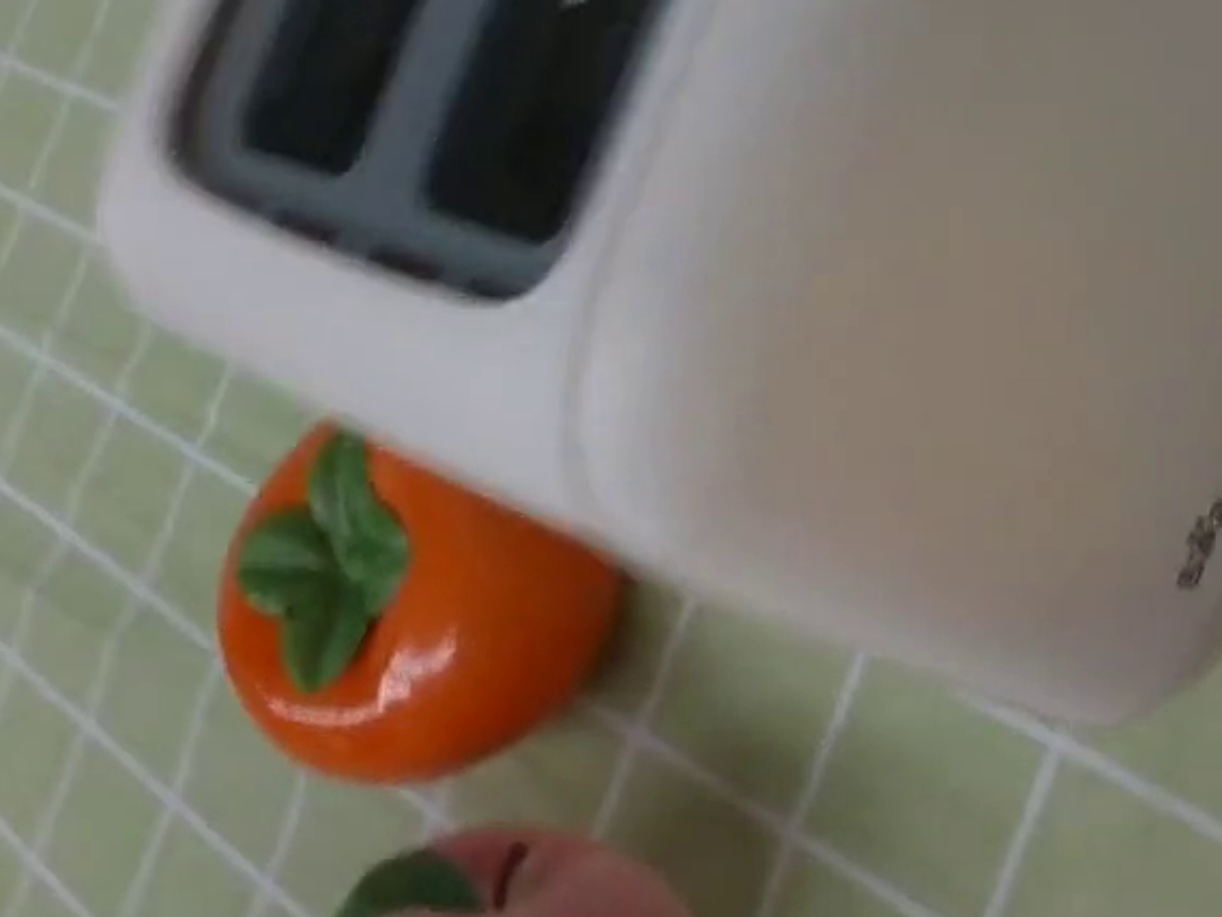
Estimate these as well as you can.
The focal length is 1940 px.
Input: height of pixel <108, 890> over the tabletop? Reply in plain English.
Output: Its height is 0.0 centimeters.
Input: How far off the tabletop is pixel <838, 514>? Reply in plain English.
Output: It's 12.2 centimeters up.
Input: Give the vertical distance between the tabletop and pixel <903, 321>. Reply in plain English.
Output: Its height is 12.6 centimeters.
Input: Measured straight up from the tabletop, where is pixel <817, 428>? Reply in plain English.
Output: It's 13.3 centimeters up.
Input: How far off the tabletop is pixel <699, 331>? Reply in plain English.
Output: Its height is 15.4 centimeters.
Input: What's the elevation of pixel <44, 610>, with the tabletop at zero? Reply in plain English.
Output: Its height is 0.0 centimeters.
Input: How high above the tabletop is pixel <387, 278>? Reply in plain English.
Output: Its height is 16.0 centimeters.
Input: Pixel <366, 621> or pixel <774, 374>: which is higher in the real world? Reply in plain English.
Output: It's pixel <774, 374>.
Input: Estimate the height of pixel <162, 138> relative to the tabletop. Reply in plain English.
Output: Its height is 16.3 centimeters.
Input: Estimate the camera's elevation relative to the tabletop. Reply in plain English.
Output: It's 30.0 centimeters up.
